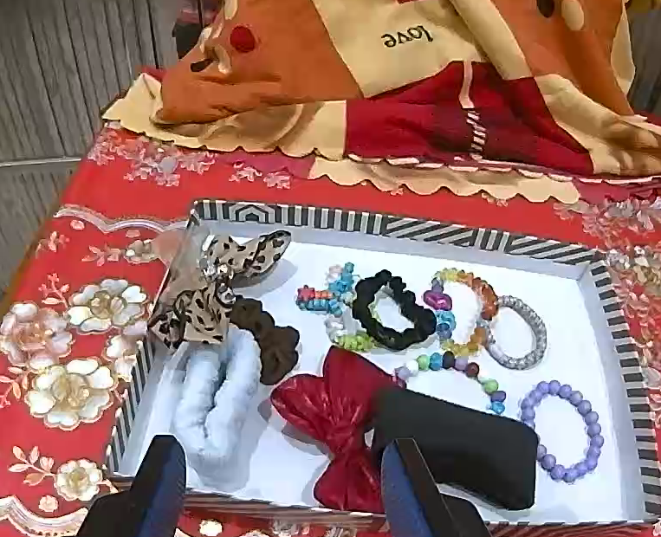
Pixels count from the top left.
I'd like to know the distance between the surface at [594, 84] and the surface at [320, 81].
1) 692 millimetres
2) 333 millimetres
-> 2
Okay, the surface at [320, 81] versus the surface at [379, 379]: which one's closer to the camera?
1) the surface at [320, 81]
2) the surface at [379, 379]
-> 2
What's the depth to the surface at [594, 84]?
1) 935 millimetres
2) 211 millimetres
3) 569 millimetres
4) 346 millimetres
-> 3
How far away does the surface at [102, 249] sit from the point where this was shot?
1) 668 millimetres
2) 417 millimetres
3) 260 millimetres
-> 2
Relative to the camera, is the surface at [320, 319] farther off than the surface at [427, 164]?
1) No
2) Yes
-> 1
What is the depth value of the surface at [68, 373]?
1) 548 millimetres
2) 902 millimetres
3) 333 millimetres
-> 3
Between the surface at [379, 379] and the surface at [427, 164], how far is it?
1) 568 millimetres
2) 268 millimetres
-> 2
